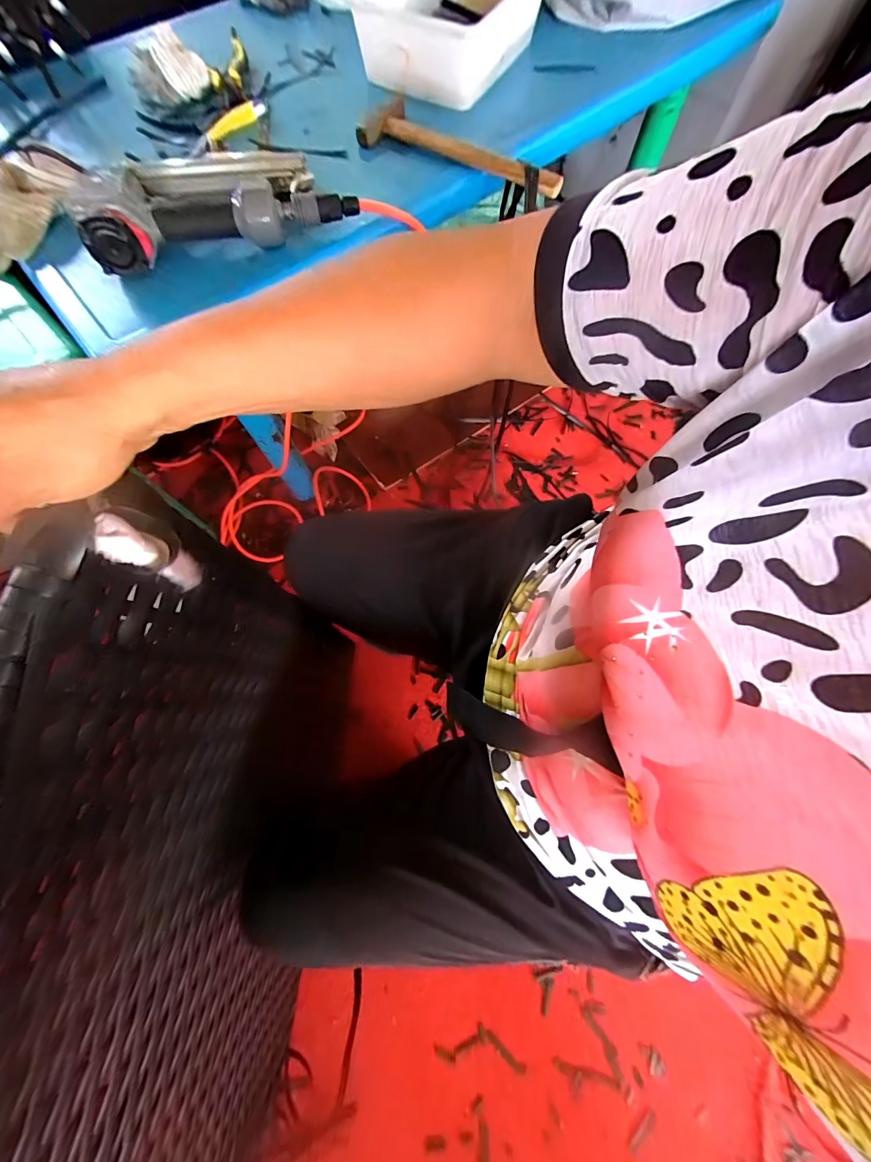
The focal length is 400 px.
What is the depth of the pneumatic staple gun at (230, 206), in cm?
43.8
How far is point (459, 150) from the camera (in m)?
0.485
